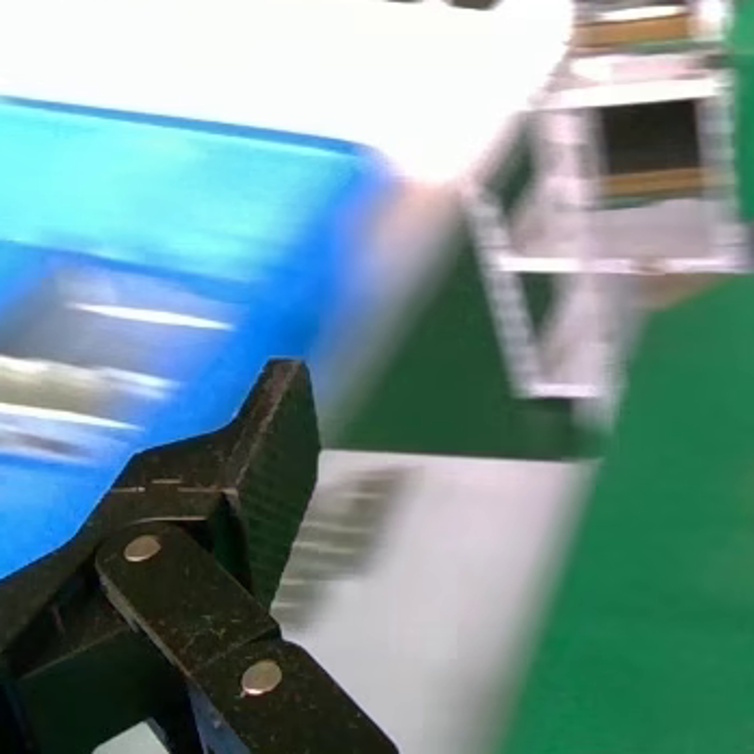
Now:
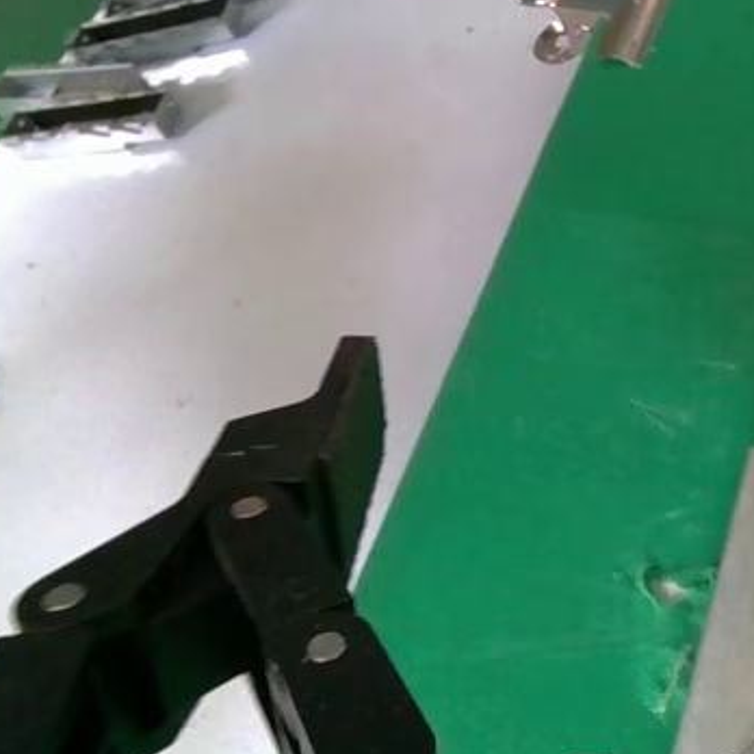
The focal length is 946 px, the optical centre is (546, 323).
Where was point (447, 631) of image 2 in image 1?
out of view
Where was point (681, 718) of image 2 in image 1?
out of view
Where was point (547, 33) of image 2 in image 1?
out of view
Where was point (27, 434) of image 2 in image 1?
out of view
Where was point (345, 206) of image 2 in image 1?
out of view
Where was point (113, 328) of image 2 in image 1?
out of view
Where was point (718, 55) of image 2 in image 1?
out of view
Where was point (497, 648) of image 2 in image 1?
out of view
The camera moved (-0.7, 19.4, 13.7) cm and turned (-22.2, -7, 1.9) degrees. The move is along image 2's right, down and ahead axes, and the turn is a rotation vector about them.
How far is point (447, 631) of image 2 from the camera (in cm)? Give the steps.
Same point in image 1: out of view, so can't triangulate
Depth by eye ~ 23.4 cm
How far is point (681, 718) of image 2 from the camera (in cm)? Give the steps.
Same point in image 1: out of view, so can't triangulate
Depth by eye ~ 20.8 cm
